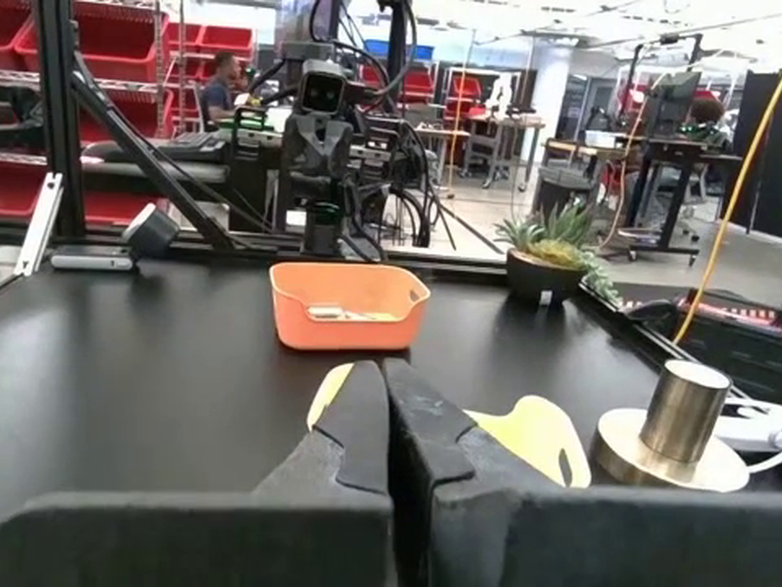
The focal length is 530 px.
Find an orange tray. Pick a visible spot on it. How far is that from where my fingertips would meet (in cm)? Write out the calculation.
Where the fingertips would meet: at (366, 386), depth ≈ 10.9 cm
Orange tray: at (347, 304), depth ≈ 60.3 cm
Forward = object depth − fingertip depth = 60.3 − 10.9 = 49.4 cm
Right of the fingertips ≈ 2.7 cm
Down from the fingertips ≈ -0.9 cm
Distance = √(forward² + right² + down²) = √(49.4² + 2.7² + (-0.9)²) = 49.5 cm
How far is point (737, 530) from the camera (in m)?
0.035
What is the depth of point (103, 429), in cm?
37.5
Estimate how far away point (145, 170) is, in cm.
68.6
